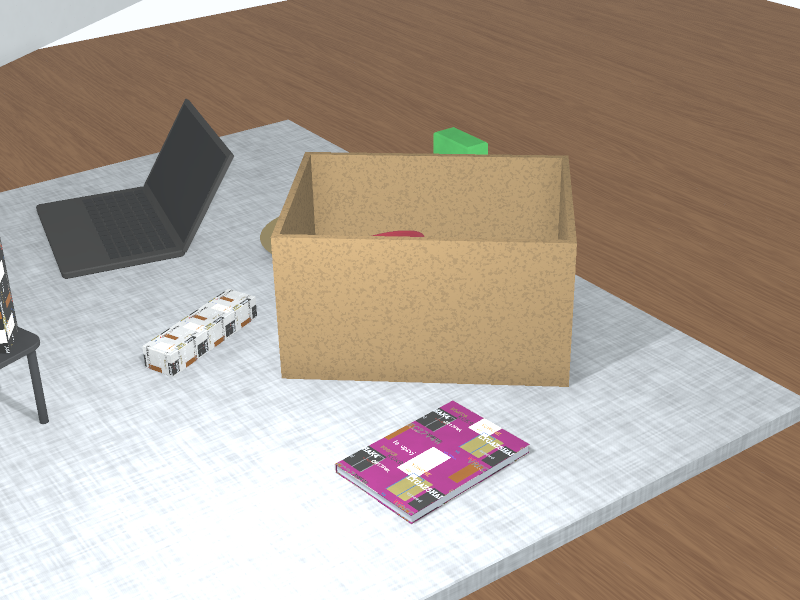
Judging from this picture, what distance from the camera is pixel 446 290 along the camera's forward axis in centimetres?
162.4

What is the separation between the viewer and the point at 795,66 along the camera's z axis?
18.018ft

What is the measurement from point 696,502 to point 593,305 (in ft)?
3.535

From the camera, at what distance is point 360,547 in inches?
54.93

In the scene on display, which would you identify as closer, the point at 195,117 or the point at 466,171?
the point at 466,171

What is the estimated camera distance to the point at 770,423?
160.5 cm

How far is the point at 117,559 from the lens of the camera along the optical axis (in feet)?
4.544

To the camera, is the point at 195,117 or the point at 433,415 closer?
the point at 433,415

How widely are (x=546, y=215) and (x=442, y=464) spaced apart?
1.723 ft

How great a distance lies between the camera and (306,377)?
1710 mm

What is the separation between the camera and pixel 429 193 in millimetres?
1875

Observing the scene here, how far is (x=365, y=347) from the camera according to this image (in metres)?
1.678

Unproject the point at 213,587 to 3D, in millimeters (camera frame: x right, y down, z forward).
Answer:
(-205, 316, 1341)

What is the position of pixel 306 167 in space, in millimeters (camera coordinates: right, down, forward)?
(-140, -198, 1823)

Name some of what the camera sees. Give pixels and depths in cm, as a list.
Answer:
- book [431, 460]: 151.6 cm
- box [199, 332]: 175.7 cm

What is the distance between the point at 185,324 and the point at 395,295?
34.1 cm

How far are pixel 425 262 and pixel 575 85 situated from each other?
3889mm
